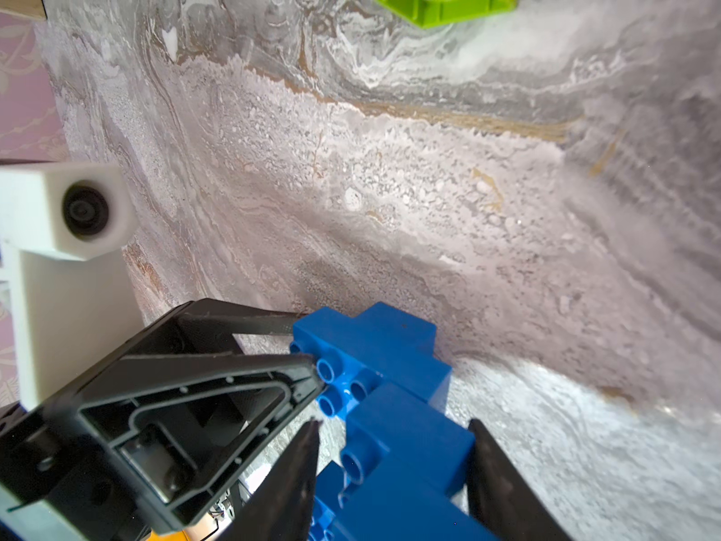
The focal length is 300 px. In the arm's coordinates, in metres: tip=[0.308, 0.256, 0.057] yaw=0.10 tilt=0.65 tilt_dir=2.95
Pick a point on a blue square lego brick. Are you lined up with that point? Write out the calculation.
Blue square lego brick: pixel (394, 427)
Spot straight below the gripper: (389, 437)
Gap right in the picture ≈ 0.005 m
Gap up in the picture ≈ 0.012 m
Picture right, in the arm's axes = (cos(yaw), sin(yaw)) = (cos(0.10), sin(0.10)) = (0.995, 0.100)
Picture up, in the arm's axes = (-sin(yaw), cos(yaw)) = (-0.100, 0.995)
Move = gap right · picture right + gap up · picture up = 0.005 · (0.995, 0.100) + 0.012 · (-0.100, 0.995) = (0.004, 0.012) m
Target = tip + move = (0.308, 0.256) + (0.004, 0.012) = (0.312, 0.268) m
Distance to move = √(0.004² + 0.012²) = 0.013 m
Lined up (within 0.02 m)? 0.013 < 0.02, so yes
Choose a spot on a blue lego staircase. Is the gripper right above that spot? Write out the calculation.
Blue lego staircase: pixel (382, 497)
Spot straight below the gripper: (389, 437)
Gap right in the picture ≈ 0.013 m (measured parallel to the ground, though from here the point appears left of the landing spot)
Gap up in the picture ≈ 0.010 m (measured parallel to the ground, though from here the point appears below the landing spot)
Picture right, in the arm's axes = (cos(yaw), sin(yaw)) = (cos(0.10), sin(0.10)) = (0.995, 0.100)
Picture up, in the arm's axes = (-sin(yaw), cos(yaw)) = (-0.100, 0.995)
Move = gap right · picture right + gap up · picture up = 0.013 · (0.995, 0.100) + 0.010 · (-0.100, 0.995) = (0.012, 0.011) m
Target = tip + move = (0.308, 0.256) + (0.012, 0.011) = (0.320, 0.267) m
Distance to move = √(0.012² + 0.011²) = 0.016 m
Lined up (within 0.02 m)? 0.016 < 0.02, so yes
